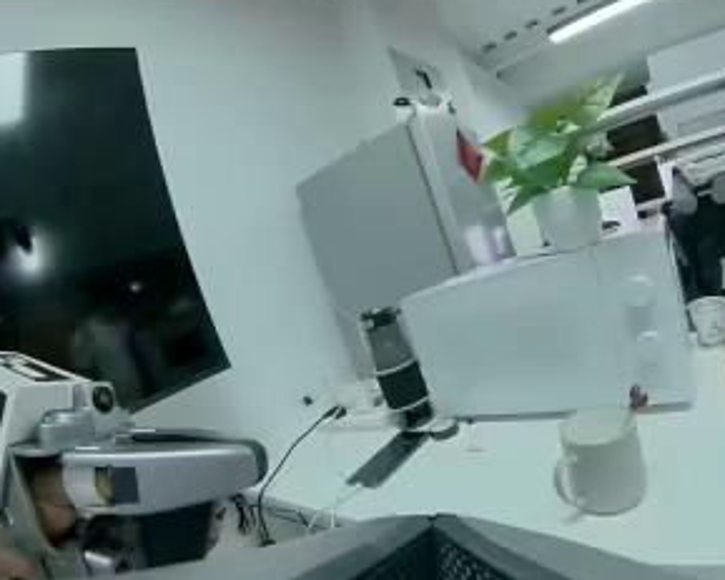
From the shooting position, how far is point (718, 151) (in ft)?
4.06

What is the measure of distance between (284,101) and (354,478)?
142.5cm

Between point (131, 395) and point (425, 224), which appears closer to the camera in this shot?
point (131, 395)

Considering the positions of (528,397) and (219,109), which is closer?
(528,397)

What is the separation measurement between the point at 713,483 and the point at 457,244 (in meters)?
0.88

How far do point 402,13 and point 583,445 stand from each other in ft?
8.18

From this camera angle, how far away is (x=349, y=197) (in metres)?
1.26

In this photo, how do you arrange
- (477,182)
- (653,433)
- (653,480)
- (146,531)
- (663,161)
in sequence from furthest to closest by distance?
(663,161) → (477,182) → (653,433) → (653,480) → (146,531)

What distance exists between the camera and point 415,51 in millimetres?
2018

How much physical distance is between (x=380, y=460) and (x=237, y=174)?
105.1cm

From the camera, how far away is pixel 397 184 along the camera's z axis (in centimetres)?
113.8

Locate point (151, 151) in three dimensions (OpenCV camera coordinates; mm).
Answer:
(-426, -279, 729)

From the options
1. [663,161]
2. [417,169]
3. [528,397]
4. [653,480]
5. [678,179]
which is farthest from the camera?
[663,161]

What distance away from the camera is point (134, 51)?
729mm

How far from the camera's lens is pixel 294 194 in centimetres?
143.5

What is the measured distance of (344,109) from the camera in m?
1.73

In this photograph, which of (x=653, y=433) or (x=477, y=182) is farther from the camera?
(x=477, y=182)

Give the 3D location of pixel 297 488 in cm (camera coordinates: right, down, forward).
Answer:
(-13.3, 36.6, 65.9)

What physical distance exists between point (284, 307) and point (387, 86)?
1198 mm

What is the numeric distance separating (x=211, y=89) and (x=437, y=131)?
80.7 centimetres

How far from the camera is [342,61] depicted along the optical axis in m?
1.80

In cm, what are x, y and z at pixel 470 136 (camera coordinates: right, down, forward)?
(36.1, -54.6, 126.2)

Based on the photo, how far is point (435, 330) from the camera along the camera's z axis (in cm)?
66.4
